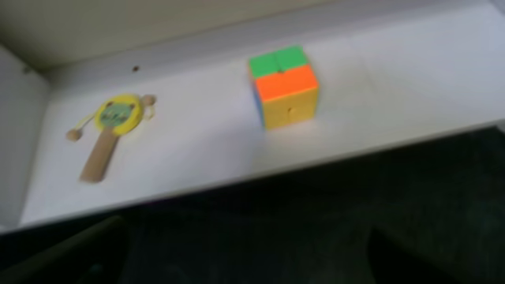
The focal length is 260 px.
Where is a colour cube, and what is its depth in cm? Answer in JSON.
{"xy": [286, 85], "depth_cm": 22.1}
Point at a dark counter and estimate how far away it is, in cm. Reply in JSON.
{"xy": [316, 205], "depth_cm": 30.9}
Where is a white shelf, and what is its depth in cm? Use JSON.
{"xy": [410, 71], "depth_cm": 27.5}
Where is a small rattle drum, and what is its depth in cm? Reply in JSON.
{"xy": [110, 130], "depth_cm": 26.8}
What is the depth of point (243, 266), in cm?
28.9
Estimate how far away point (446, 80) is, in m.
0.265
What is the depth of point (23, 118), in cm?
27.2
